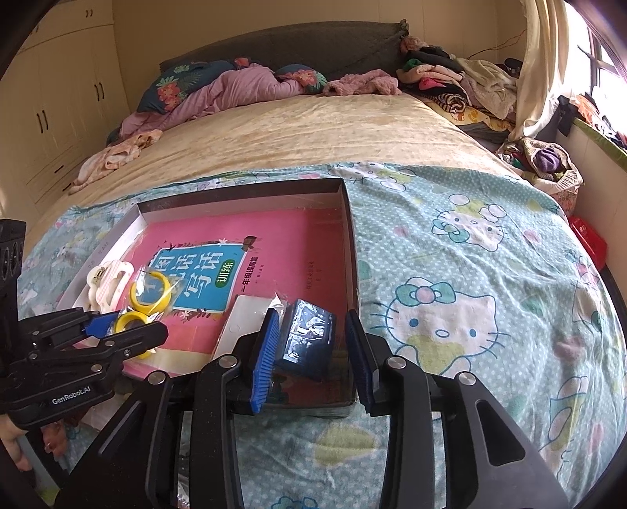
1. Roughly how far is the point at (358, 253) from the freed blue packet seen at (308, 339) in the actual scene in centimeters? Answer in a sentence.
It comes to 10.6 centimeters.
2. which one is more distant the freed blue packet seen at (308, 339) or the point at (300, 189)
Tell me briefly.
The point at (300, 189).
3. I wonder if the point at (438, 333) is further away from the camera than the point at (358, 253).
no
